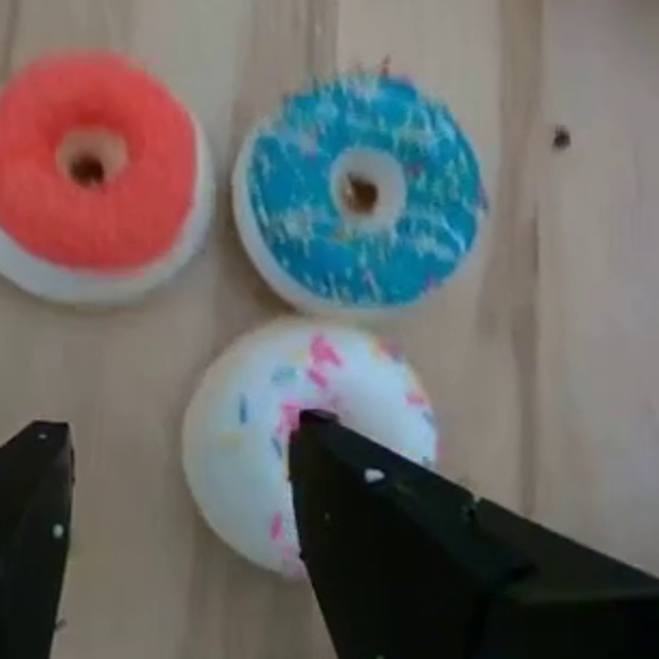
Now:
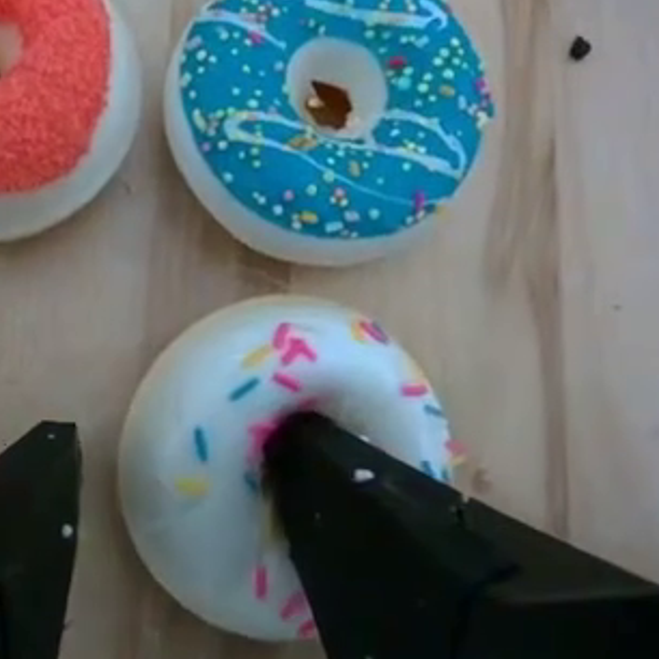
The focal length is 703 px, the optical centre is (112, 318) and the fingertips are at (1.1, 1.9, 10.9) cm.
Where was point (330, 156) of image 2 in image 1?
[363, 244]
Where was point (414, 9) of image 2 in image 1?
[430, 128]
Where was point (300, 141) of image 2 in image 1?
[340, 233]
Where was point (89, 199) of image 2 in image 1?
[175, 274]
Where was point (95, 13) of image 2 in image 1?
[186, 133]
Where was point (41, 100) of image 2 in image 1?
[144, 202]
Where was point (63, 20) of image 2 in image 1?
[162, 139]
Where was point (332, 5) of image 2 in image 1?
[367, 124]
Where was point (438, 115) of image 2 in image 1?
[445, 213]
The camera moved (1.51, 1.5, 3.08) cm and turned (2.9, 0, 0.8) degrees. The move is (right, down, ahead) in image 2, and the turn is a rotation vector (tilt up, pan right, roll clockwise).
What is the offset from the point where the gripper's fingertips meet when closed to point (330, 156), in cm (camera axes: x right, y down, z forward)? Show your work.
Match in image 1: (363, 244)
Lens distortion: small
Corrected for the turn = (363, 244) rotated by (-2.9, 0, -0.8) degrees = (361, 276)
Disparity in y = 276 - 156 = 120 px
Pixels from centre = 276 - 318 = -42 px
Depth = (focal length × move down - pixels from centre × move ahead) / disparity = (703 × 1.5 - (-42) × 3.08) / 120 = (1054.5 - (-129.36)) / 120 = 1183.86 / 120 = 9.9 cm
Right of the camera = (x - centre x) × depth / focal length = (330 - 112) × 9.9 / 703 = 3.1 cm
Down from the camera = (y - centre y) × depth / focal length = (156 - 318) × 9.9 / 703 = -2.3 cm
From the fingertips = (right, down, depth) - fingertips = (3.1, -2.3, 9.9) - (1.1, 1.9, 10.9) = (2.0, -4.2, -1.0) cm
Between the fingers? no
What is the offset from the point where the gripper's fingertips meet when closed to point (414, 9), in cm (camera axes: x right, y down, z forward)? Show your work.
Match in image 1: (430, 128)
Lens distortion: small
Corrected for the turn = (430, 128) rotated by (-2.9, 0, -0.8) degrees = (424, 161)
Disparity in y = 161 - 9 = 152 px
Pixels from centre = 161 - 318 = -157 px
Depth = (focal length × move down - pixels from centre × move ahead) / disparity = (703 × 1.5 - (-157) × 3.08) / 152 = (1054.5 - (-483.56)) / 152 = 1538.06 / 152 = 10.1 cm
Right of the camera = (x - centre x) × depth / focal length = (414 - 112) × 10.1 / 703 = 4.3 cm
Down from the camera = (y - centre y) × depth / focal length = (9 - 318) × 10.1 / 703 = -4.4 cm
From the fingertips = (right, down, depth) - fingertips = (4.3, -4.4, 10.1) - (1.1, 1.9, 10.9) = (3.2, -6.3, -0.8) cm
Between the fingers? no
